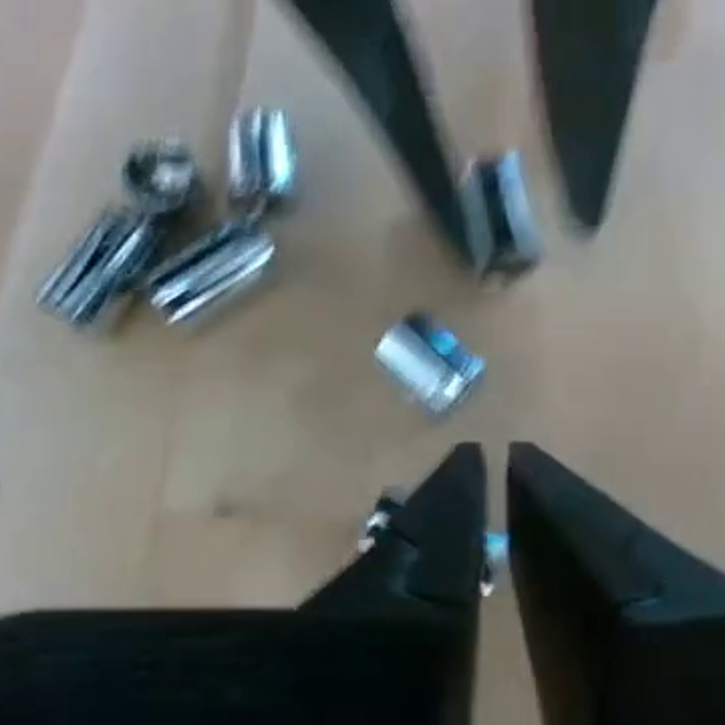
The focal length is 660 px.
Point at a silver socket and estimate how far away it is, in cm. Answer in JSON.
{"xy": [220, 268], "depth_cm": 14.1}
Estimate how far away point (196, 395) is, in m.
0.14
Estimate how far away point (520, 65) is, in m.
0.18
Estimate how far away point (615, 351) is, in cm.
15.6
